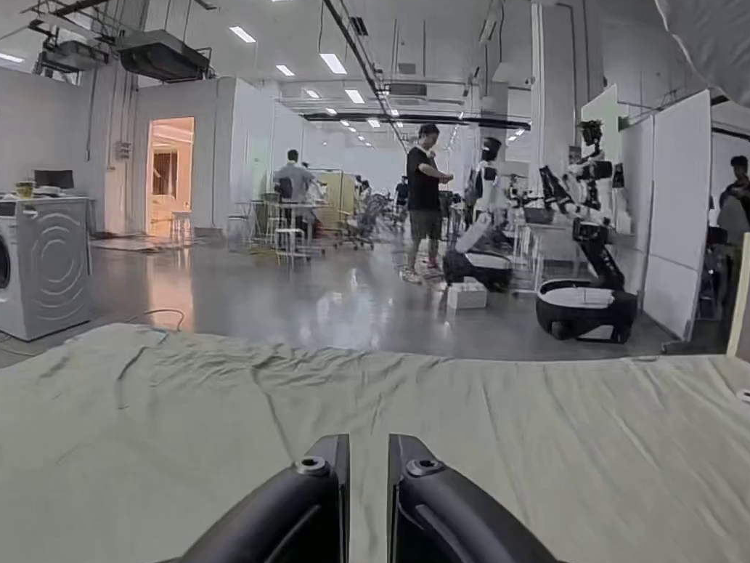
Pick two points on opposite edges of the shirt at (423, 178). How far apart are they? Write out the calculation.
True span ≈ 64.5 cm
Endpoints: (423, 149), (423, 209)
Apparent span = 209 − 149 = 60 px
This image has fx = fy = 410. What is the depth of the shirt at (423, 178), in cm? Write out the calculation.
Depth = focal length × true span / apparent span = 410 × 64.5 / 60 = 440.8 cm
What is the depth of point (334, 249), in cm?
642.1
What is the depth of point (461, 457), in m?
0.601
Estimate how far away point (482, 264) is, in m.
3.936
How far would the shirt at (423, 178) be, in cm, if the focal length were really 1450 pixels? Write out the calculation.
Depth = focal length × true span / apparent span = 1450 × 64.5 / 60 = 1558.8 cm
